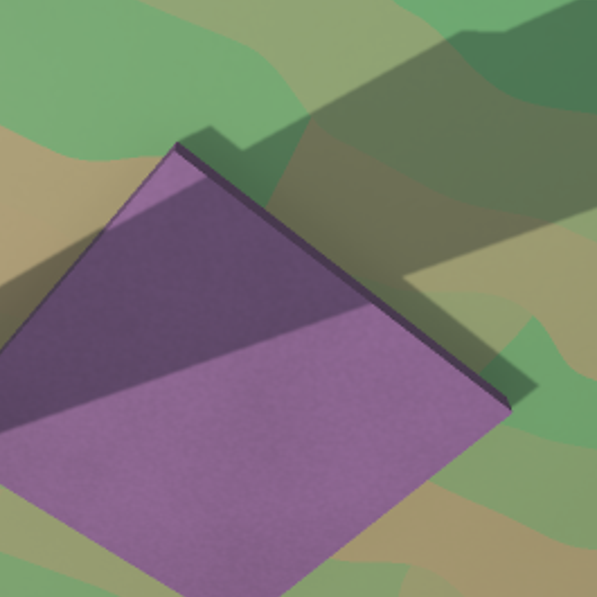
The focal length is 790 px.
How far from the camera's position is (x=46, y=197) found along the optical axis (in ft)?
0.248

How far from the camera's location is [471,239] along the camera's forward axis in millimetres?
80

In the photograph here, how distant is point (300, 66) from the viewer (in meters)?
0.070

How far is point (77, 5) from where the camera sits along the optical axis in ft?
0.217

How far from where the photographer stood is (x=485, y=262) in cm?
8.1

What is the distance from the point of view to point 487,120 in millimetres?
73

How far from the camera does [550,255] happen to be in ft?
0.266

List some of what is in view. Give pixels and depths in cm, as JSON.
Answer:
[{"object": "tile", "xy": [215, 397], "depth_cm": 8.5}]
